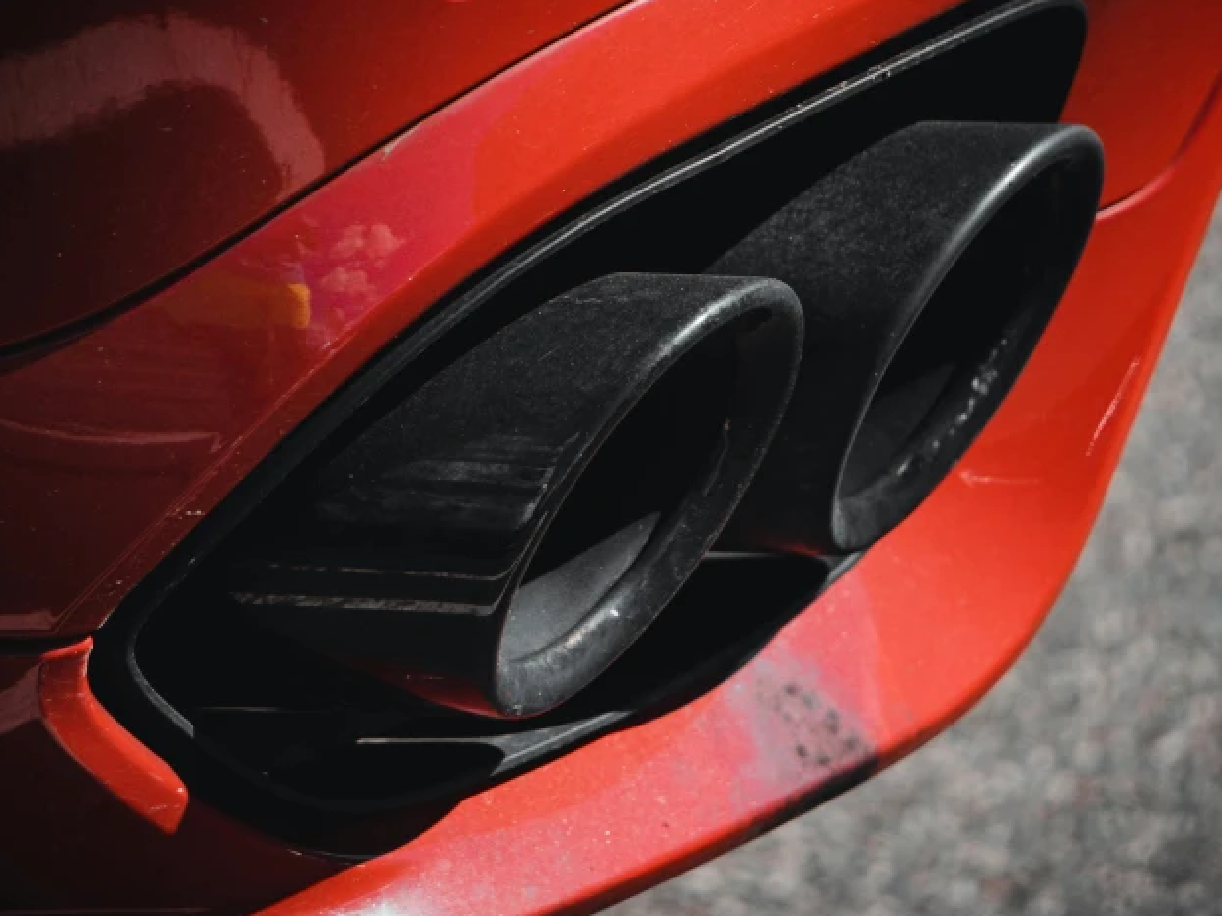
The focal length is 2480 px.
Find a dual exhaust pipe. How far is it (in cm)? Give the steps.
Position in the image: (684, 425)
Edges: (293, 638), (1098, 188)
Span in the image = √((1098 − 293)² + (638 − 188)²) = 922 px
Actual span ≈ 19.0 cm
Depth = focal length × actual span ÷ span in the image = 2480 × 19.0 ÷ 922 = 51.1 cm
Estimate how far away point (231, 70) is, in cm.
42.5
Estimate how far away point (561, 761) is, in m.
0.554
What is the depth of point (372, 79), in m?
0.437
